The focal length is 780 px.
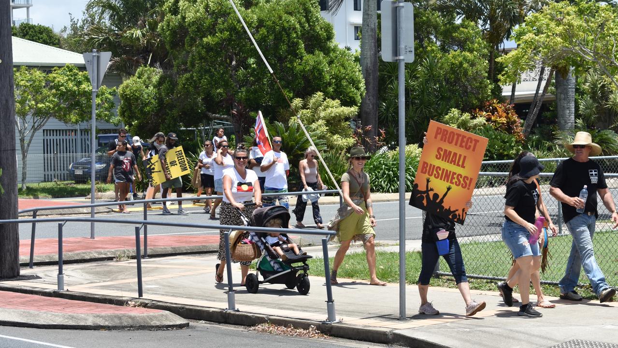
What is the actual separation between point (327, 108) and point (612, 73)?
9.61 m

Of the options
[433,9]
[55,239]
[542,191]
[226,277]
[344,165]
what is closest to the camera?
[226,277]

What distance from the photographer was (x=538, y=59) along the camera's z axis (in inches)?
773

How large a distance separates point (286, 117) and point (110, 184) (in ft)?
32.2

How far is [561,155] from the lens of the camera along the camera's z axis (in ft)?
94.1

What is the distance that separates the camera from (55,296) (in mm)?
10469

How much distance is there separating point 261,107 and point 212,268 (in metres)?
17.2

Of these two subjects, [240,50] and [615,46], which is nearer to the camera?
[615,46]

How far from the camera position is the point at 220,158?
1814 cm

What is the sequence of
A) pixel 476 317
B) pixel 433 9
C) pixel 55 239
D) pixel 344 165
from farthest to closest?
1. pixel 433 9
2. pixel 344 165
3. pixel 55 239
4. pixel 476 317

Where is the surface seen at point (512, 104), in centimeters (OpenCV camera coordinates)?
(880, -300, 3388)

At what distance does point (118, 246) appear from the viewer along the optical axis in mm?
12789

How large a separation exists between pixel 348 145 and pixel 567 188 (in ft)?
56.5

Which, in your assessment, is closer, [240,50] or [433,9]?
[240,50]

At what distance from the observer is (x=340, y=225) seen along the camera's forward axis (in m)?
10.2

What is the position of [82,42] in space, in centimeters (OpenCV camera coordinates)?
(-1325, -768, 4588)

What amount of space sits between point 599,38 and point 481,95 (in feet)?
47.4

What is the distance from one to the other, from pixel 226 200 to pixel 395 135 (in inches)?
823

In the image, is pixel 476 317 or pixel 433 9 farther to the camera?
pixel 433 9

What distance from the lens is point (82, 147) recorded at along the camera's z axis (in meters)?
40.5

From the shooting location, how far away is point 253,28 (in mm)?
27328

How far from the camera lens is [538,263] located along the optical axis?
8.45m

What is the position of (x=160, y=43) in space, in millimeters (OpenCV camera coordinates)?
(-7903, -6941, 41594)
